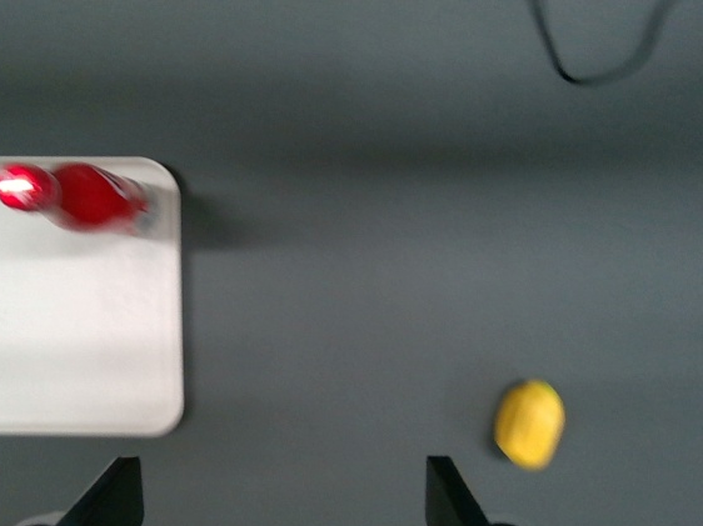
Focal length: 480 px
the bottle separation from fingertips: 260 millimeters
